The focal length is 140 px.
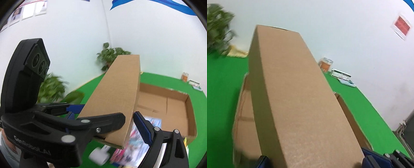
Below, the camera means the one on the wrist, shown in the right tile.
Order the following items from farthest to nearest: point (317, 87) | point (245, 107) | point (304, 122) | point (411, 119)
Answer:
point (411, 119) > point (245, 107) > point (317, 87) > point (304, 122)

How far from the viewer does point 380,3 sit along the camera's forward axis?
981 mm

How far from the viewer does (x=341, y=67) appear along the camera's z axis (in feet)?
4.068

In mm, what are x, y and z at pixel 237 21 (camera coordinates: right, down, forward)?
(-499, -470, 836)

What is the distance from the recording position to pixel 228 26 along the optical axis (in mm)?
785

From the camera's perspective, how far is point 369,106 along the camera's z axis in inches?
36.86

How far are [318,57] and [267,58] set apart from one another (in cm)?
100.4

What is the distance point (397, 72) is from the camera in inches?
57.17

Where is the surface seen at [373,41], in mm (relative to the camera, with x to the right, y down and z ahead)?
(562, -410, 1177)

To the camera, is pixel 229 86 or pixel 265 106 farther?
pixel 229 86

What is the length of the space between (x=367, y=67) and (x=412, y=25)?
2.460 feet

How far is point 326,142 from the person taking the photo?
10.8 cm

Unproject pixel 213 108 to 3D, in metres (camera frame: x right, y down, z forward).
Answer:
(-0.343, 0.067, 0.415)

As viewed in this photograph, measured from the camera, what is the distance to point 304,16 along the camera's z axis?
94.6 cm

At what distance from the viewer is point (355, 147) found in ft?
0.381

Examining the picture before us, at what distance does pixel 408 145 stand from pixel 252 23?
115.66 inches

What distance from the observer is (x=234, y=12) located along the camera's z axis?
79.5 cm

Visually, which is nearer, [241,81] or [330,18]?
[241,81]

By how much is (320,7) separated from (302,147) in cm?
104.1

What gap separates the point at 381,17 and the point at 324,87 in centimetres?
125.1

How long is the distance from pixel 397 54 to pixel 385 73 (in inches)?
10.23

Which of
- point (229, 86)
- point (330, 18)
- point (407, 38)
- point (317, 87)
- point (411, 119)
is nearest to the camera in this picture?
point (317, 87)

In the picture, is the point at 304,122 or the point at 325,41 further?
the point at 325,41
